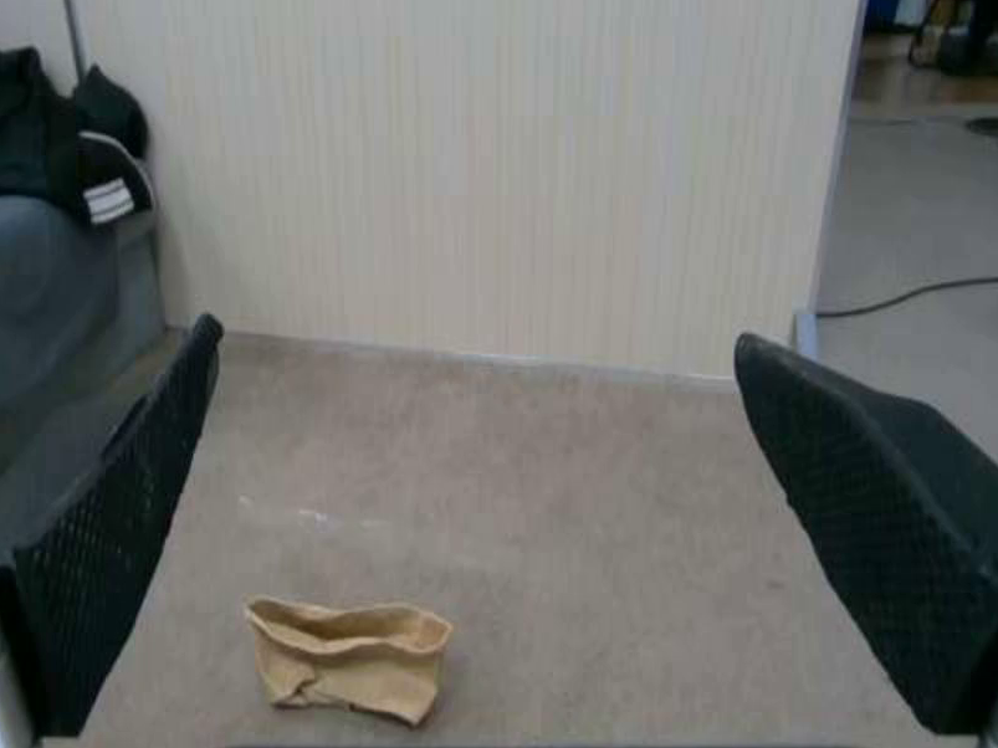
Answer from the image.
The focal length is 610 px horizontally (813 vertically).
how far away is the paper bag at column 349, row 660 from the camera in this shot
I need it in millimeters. 593 millimeters
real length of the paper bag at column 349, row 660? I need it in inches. 7.3 inches
